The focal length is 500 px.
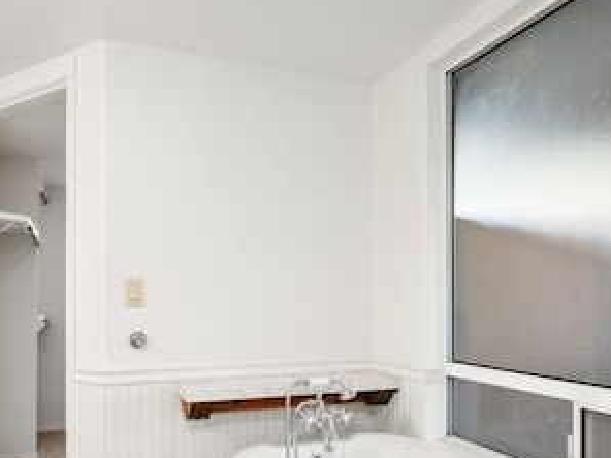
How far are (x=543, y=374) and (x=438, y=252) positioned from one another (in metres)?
0.67

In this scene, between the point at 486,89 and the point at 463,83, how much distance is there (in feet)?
0.49

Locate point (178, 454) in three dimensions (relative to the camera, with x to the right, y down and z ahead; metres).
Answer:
(-0.56, 1.00, 2.07)

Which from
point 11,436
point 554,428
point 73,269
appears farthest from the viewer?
point 11,436

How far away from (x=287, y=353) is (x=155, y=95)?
4.27 feet

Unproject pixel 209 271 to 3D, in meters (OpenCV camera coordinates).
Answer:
(-0.44, 0.21, 2.26)

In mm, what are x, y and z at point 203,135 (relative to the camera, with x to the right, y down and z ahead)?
(-469, -402, 2331)

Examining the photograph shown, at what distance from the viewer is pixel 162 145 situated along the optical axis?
225cm

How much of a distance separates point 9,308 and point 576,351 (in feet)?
11.5

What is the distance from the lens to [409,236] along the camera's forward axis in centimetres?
235

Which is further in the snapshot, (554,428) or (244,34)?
(244,34)

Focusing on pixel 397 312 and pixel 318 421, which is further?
pixel 397 312

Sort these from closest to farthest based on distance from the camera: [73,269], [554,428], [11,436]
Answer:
[554,428]
[73,269]
[11,436]

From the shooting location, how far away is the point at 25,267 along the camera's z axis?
352 centimetres

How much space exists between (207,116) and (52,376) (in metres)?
3.15

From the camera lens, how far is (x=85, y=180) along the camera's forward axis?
7.15 feet

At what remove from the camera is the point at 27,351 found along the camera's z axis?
347 cm

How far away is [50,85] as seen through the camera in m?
2.33

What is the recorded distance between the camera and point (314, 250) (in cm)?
248

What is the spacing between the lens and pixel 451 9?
81.4 inches

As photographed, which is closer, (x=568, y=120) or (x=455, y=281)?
(x=568, y=120)

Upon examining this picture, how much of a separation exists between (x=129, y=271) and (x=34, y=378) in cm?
203

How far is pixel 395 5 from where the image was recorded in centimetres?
202
